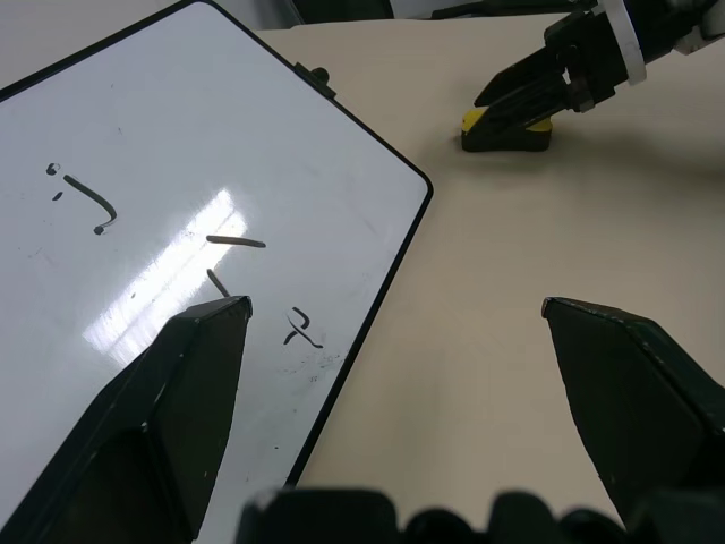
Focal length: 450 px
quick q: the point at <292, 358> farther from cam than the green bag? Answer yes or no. I can't find the green bag in this picture.
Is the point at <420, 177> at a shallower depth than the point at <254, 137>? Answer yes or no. no
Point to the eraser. <536, 141>
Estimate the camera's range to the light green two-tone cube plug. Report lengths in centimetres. The camera can't see the light green two-tone cube plug from here.
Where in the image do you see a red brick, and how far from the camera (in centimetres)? I can't see the red brick here.
